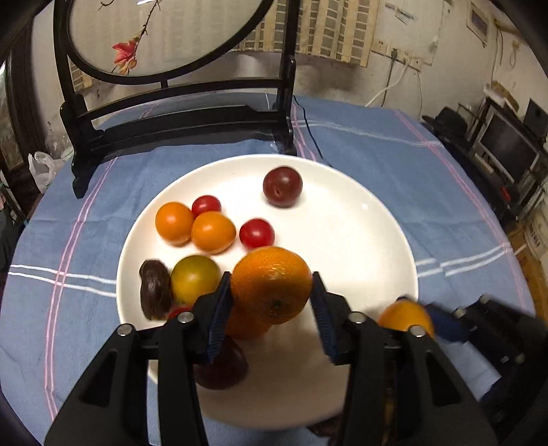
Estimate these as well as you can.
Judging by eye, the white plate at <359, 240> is 198 mm from the camera.
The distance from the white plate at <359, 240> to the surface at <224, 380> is 171 mm.
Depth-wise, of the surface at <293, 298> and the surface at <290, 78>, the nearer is the surface at <293, 298>.
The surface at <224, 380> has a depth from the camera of 97 mm.
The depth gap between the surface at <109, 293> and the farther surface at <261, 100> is 258 mm.
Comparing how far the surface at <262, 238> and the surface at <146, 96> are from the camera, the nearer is the surface at <262, 238>.
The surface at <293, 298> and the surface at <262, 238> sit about 84 mm from each other.
